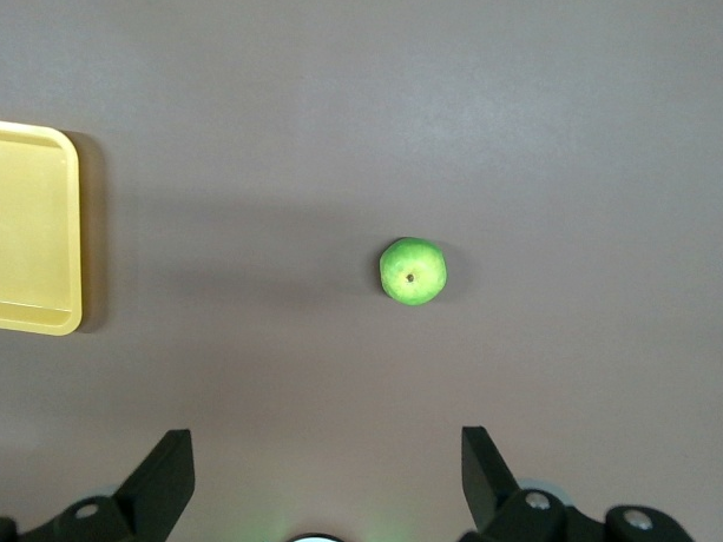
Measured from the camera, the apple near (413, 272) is 0.514 m away.
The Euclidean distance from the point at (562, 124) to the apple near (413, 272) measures 0.245 m.
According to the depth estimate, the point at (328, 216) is 0.567 m from the camera.
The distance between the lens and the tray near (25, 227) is 0.587 m.
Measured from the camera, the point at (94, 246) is 0.591 m away.
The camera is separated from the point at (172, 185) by 0.566 m.
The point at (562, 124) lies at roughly 0.526 m from the camera.
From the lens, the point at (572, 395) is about 0.611 m away.
